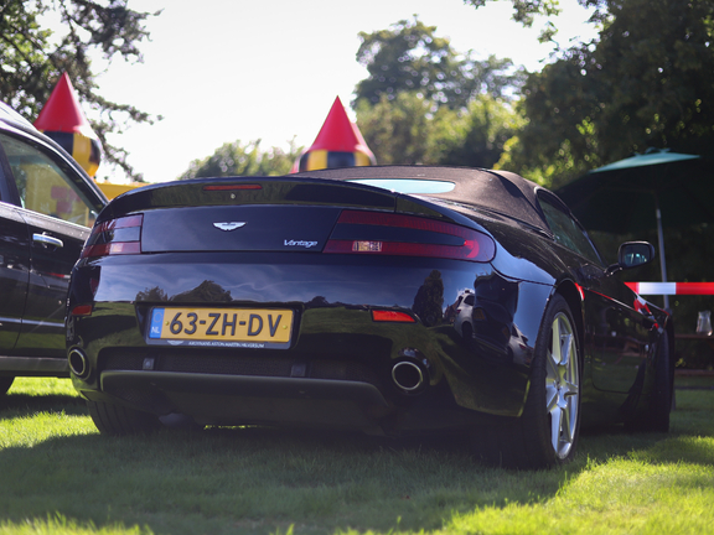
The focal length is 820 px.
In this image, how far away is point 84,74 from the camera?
73.1ft

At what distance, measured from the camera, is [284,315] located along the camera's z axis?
2996 mm

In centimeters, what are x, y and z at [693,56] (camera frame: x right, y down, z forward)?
(582, -365, 1409)

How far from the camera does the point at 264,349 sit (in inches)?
118

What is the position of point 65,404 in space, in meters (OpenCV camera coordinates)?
(-2.01, 0.94, 5.66)

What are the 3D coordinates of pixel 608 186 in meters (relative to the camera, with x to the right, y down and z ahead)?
(2.93, -0.95, 9.54)

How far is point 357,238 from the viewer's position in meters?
3.04

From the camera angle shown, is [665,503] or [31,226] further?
[31,226]

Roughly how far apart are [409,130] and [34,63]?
1214 inches

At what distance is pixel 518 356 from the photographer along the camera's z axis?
3.05 metres

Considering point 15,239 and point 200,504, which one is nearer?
point 200,504

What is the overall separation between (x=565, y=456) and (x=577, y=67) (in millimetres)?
13382

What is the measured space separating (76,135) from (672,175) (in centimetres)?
940

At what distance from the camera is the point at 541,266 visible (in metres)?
3.39

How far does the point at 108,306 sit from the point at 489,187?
1871 millimetres

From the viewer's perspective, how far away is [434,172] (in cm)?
423

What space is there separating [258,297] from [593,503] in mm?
1387

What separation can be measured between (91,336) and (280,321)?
0.88m

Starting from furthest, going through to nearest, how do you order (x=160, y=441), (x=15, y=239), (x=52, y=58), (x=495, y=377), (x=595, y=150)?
(x=52, y=58)
(x=595, y=150)
(x=15, y=239)
(x=160, y=441)
(x=495, y=377)

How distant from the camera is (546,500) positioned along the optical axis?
2.80m

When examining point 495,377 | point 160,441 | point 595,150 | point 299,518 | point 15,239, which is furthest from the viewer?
point 595,150

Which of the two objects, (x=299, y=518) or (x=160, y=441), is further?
(x=160, y=441)

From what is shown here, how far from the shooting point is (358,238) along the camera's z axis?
9.98ft
